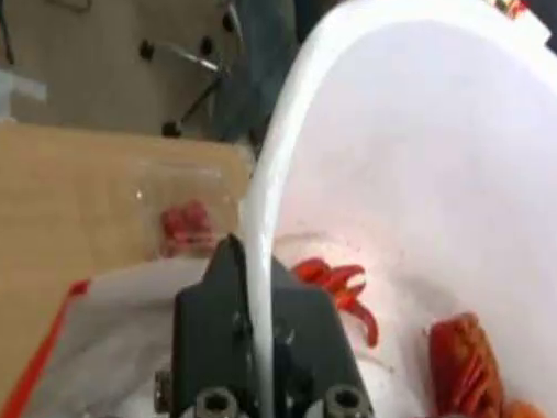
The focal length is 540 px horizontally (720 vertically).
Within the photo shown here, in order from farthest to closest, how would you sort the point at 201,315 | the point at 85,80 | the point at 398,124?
the point at 85,80 → the point at 398,124 → the point at 201,315

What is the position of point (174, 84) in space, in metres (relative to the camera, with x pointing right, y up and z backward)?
(-0.439, 0.388, -2.231)

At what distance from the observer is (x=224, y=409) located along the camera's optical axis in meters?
0.10

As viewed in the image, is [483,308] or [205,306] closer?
[205,306]

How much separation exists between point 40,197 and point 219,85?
1.59 meters

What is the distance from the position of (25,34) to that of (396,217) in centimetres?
199.0

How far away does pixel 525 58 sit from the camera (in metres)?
0.20

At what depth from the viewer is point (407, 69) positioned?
0.621 feet

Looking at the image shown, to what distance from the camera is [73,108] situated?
5.984ft

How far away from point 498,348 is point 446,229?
4.4 centimetres

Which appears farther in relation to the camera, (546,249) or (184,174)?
(184,174)

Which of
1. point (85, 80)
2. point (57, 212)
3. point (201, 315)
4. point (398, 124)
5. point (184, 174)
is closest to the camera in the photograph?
point (201, 315)

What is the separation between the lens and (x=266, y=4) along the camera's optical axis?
1.79 m

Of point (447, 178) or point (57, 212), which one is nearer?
point (447, 178)

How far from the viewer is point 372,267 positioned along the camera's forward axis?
8.86 inches

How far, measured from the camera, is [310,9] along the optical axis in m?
1.89

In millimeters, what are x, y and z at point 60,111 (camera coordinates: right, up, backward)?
(-751, 255, -1786)

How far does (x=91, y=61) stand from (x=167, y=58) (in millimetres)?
377

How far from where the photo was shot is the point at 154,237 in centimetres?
64.6

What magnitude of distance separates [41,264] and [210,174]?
0.932 feet

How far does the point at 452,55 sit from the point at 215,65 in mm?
2276

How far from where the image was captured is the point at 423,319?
0.23 metres

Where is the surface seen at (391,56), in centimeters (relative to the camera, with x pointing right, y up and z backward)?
(3.5, 3.6, -18.4)
